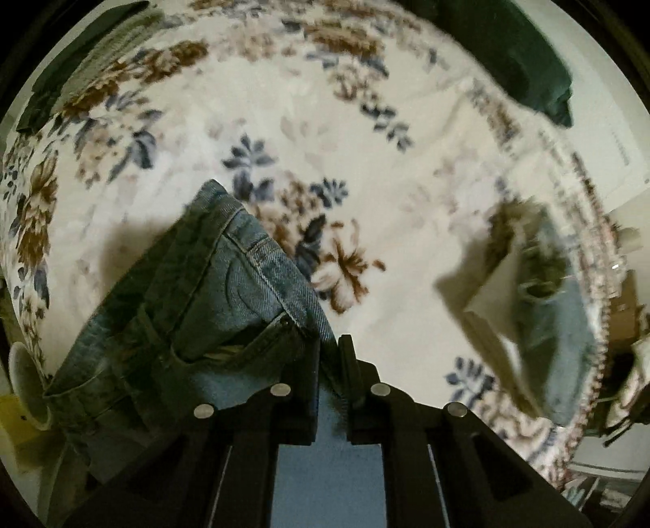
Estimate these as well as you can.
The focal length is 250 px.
### Does the floral bedspread near (309, 105) lie beyond 20 inches of the camera?
no

### Range to the spot at (512, 139) in inches?
It's 15.5 inches away.

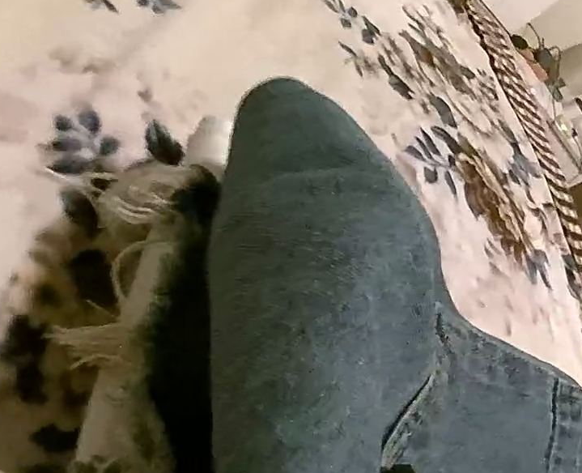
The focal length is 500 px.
### Does the spot at (578, 75) lie beyond 30 inches of the camera?
yes

### Range to the spot at (534, 421) in inches?
It's 7.1 inches away.

